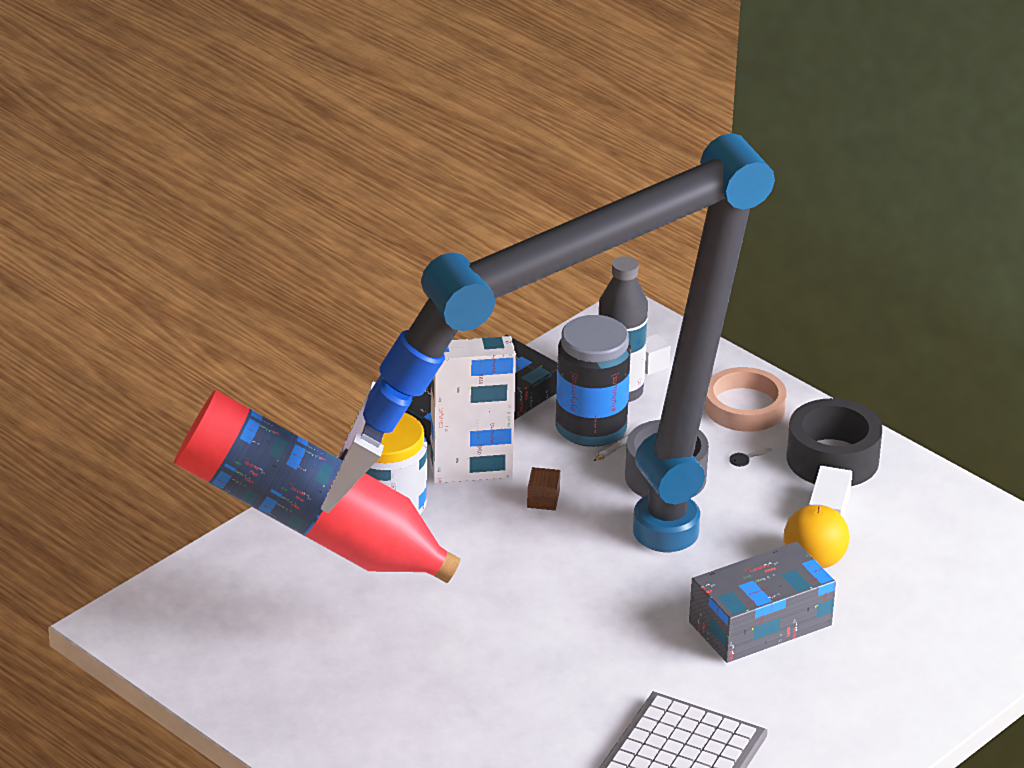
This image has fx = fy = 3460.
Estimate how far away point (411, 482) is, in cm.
381.7
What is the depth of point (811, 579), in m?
3.690
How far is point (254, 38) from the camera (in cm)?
616.0
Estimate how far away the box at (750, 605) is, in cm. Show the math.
Physical span ≈ 15.6 cm
Edge pixels: (693, 626), (830, 577)
Span in pixels = √((830 − 693)² + (626 − 577)²) = 145 px
Depth = focal length × physical span / span in pixels = 3460 × 15.6 / 145 = 372.2 cm
